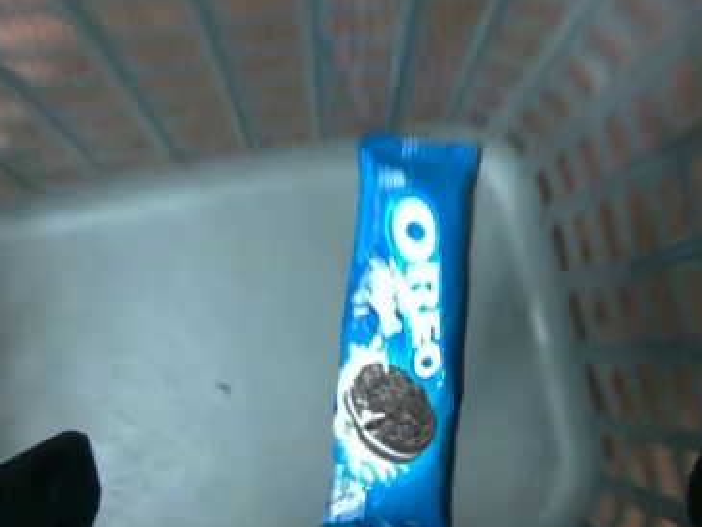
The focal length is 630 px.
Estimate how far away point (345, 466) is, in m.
0.304
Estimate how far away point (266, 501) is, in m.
0.312
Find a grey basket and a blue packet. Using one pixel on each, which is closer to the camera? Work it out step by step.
Grey basket: at (31, 47), depth ≈ 20.7 cm
Blue packet: at (404, 322), depth ≈ 32.0 cm
Depths: 20.7 < 32.0
Closer to the camera: grey basket
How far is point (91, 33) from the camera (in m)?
0.208
